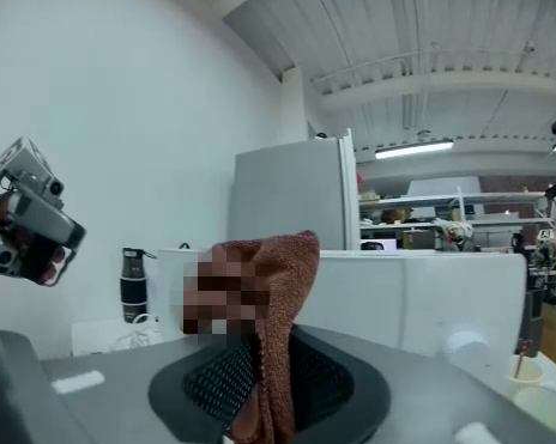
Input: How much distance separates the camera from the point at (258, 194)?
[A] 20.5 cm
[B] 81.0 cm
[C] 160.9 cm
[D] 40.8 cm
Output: B
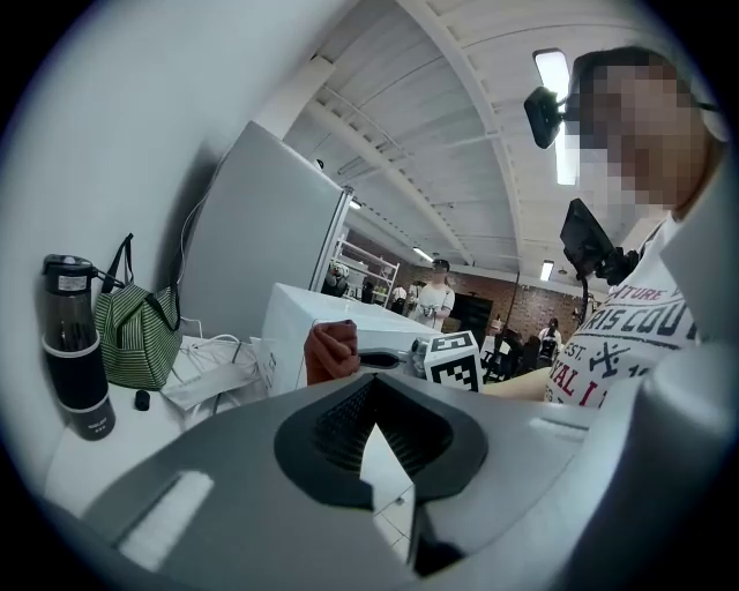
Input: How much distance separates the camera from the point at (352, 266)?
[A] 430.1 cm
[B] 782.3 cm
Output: A
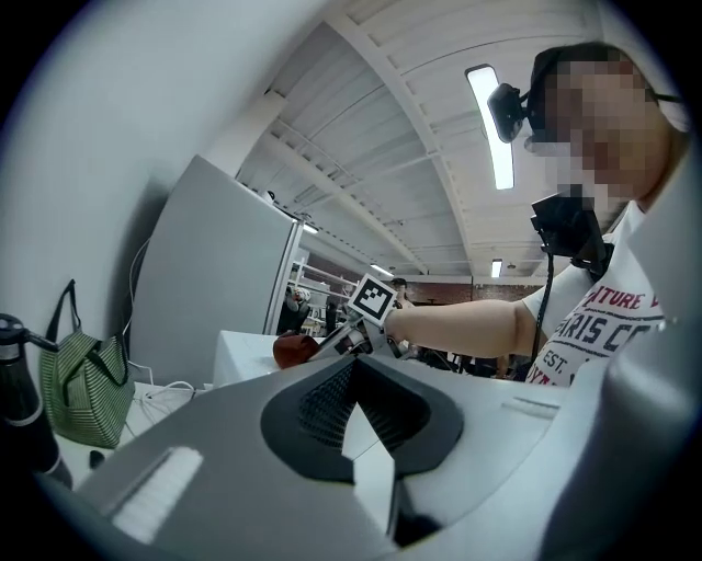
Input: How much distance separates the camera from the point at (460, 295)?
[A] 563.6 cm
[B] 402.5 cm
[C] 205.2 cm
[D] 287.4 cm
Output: B
